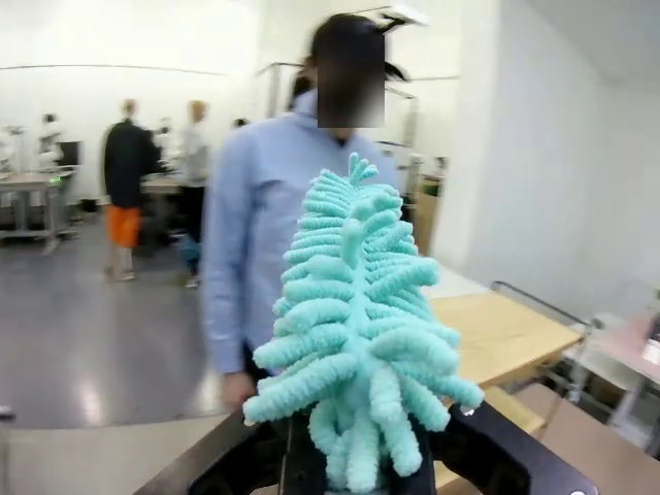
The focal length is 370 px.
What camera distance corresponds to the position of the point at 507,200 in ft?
6.642

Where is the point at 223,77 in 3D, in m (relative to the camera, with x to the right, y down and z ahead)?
(-1.905, -3.148, 5.463)

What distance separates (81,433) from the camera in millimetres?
1500

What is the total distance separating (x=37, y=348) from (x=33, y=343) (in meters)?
0.078

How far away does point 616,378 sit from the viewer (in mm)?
1396

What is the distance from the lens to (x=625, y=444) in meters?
0.670

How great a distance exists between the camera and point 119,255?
3469 mm

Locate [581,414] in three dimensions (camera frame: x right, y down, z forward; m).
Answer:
(0.661, 0.399, 0.805)

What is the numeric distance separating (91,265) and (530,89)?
4.414 meters

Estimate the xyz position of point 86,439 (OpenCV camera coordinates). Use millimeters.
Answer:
(-1305, 897, 1472)

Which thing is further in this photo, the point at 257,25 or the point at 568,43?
the point at 257,25

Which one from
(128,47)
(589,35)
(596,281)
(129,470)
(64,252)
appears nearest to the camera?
(129,470)

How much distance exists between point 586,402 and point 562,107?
6.804 feet

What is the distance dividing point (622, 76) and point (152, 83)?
613.9 cm

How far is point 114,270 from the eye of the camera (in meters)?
3.439

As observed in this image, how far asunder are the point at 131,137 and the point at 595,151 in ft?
13.314

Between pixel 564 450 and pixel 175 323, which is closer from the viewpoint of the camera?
pixel 564 450

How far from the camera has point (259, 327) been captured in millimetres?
777

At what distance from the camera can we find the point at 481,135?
5.990 feet

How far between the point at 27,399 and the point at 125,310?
1339mm

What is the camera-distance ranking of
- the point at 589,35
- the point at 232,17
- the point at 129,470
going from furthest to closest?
the point at 232,17 → the point at 589,35 → the point at 129,470

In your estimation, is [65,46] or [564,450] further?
[65,46]

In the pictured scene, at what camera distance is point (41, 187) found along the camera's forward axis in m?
3.355
